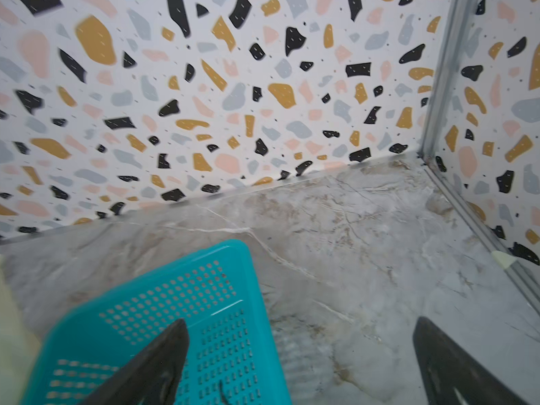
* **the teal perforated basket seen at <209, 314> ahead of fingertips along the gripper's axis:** 8in
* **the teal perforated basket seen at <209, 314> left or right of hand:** left
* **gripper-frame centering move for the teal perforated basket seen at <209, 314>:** left: 6in, then down: 9in
